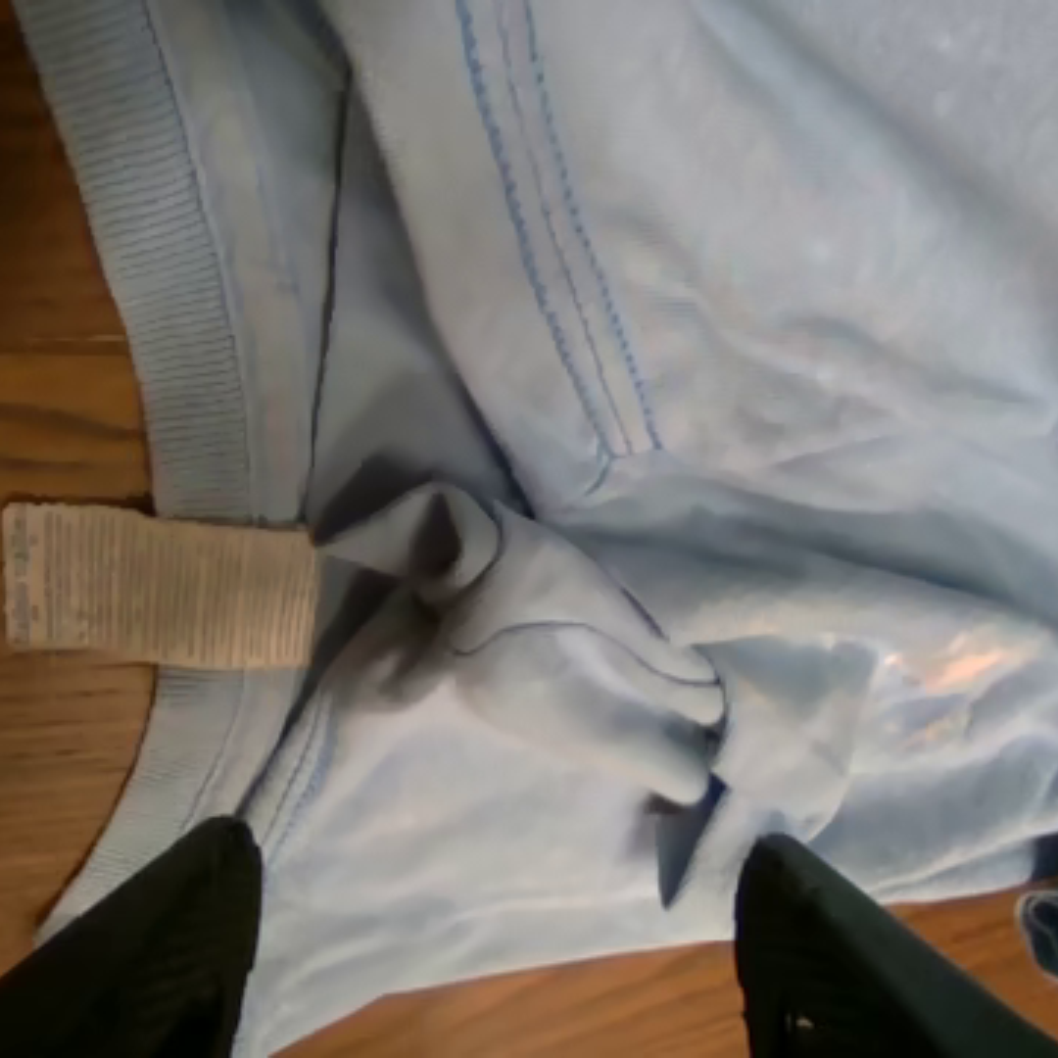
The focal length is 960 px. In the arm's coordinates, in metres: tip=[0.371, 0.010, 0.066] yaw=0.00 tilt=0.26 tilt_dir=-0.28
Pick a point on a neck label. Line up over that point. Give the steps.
Neck label: at (151, 583)
Where the gripper would land: (398, 541)
Offset right in the image ~ -0.040 m
Offset up in the image ~ -0.008 m
Image right, in the arm's axes = (cos(yaw), sin(yaw)) = (cos(0.00), sin(0.00)) = (1.000, 0.000)
Image up, in the arm's axes = (-sin(yaw), cos(yaw)) = (0.000, 1.000)
Move = offset right * image right + offset up * image up = -0.040 * (1.000, 0.000) + (-0.008) * (0.000, 1.000) = (-0.040, -0.008) m
Goal = tip + move = (0.371, 0.010) + (-0.040, -0.008) = (0.331, 0.002) m
Distance to move = sqrt((-0.040)**2 + (-0.008)**2) = 0.041 m
Lined up to begin with (within 0.02 m)? 0.041 >= 0.02, so no
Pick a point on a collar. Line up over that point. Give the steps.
Collar: at (198, 295)
Where the gripper would land: (398, 541)
Offset right in the image ~ -0.025 m
Offset up in the image ~ 0.038 m
Image right, in the arm's axes = (cos(yaw), sin(yaw)) = (cos(0.00), sin(0.00)) = (1.000, 0.000)
Image up, in the arm's axes = (-sin(yaw), cos(yaw)) = (0.000, 1.000)
Move = offset right * image right + offset up * image up = -0.025 * (1.000, 0.000) + 0.038 * (0.000, 1.000) = (-0.025, 0.038) m
Goal = tip + move = (0.371, 0.010) + (-0.025, 0.038) = (0.346, 0.048) m
Distance to move = sqrt((-0.025)**2 + 0.038**2) = 0.045 m
Lined up to begin with (within 0.02 m)? 0.045 >= 0.02, so no
